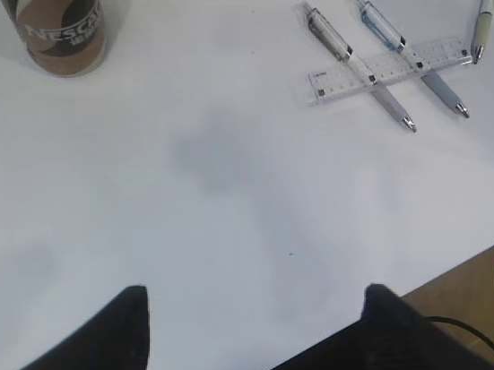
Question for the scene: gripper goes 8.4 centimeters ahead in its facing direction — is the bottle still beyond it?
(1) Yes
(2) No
1
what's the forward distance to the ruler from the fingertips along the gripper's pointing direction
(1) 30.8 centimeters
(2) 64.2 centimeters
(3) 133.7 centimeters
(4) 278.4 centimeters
1
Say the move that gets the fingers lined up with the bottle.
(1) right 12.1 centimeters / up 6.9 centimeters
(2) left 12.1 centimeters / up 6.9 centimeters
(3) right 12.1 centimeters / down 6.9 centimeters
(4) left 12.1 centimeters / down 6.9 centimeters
2
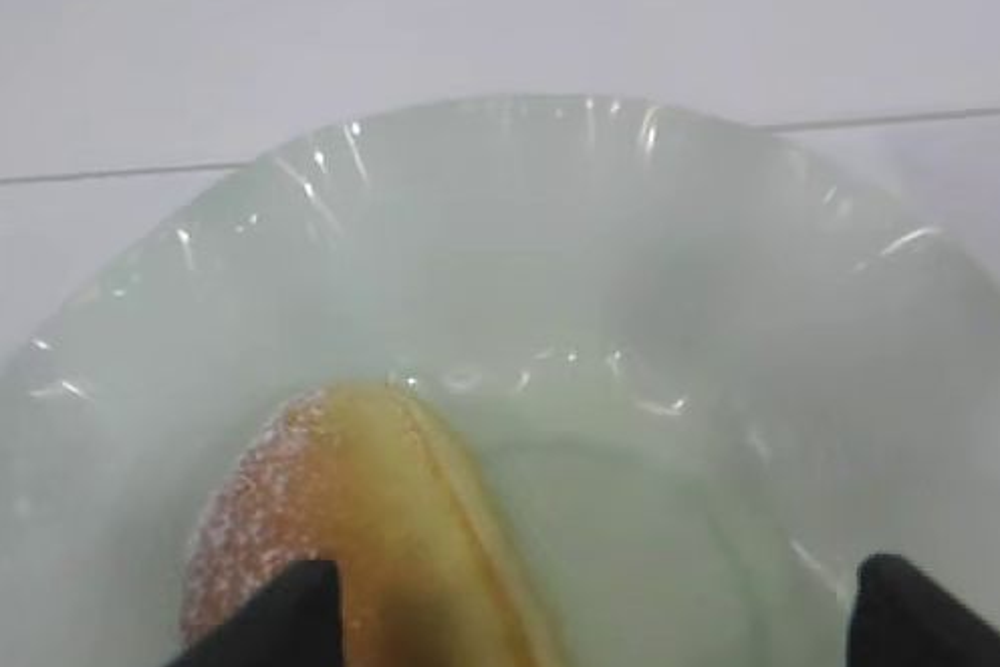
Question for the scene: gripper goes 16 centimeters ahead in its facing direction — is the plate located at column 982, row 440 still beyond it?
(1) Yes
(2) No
2
